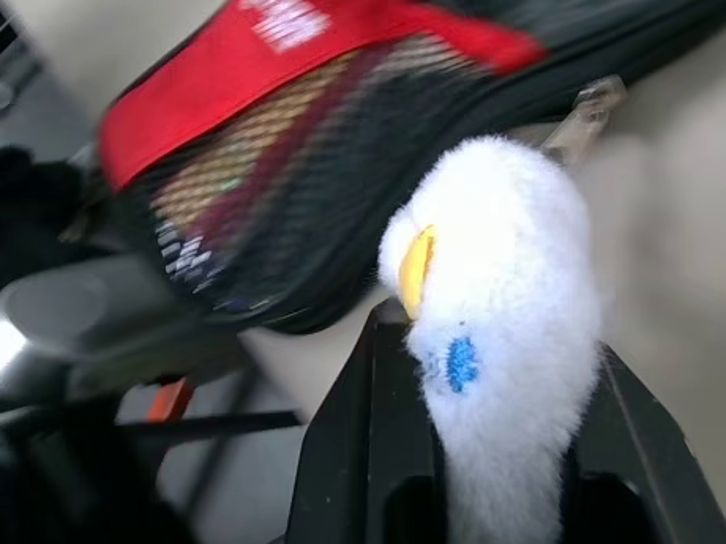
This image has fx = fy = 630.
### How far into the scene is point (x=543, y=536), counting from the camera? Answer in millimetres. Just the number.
62

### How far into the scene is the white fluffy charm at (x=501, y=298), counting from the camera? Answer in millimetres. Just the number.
65

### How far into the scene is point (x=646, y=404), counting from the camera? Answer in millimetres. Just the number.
68

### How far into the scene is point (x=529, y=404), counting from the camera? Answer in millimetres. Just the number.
63

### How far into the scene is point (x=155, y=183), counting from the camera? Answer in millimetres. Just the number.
211

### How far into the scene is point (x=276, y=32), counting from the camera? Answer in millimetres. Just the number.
208

